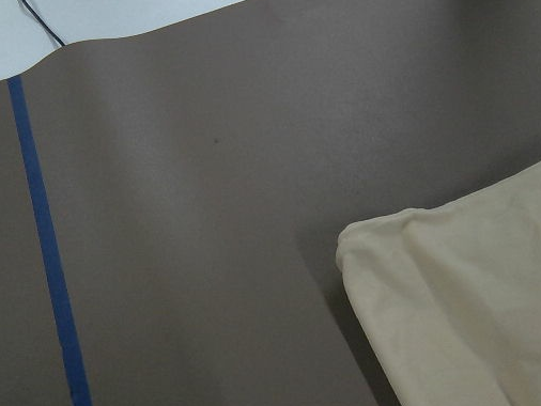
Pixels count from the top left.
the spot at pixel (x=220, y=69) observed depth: 361 millimeters
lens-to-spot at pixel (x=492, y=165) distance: 316 millimeters
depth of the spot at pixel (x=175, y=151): 330 millimeters
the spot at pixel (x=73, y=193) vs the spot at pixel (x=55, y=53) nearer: the spot at pixel (x=73, y=193)
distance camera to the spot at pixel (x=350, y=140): 329 millimeters
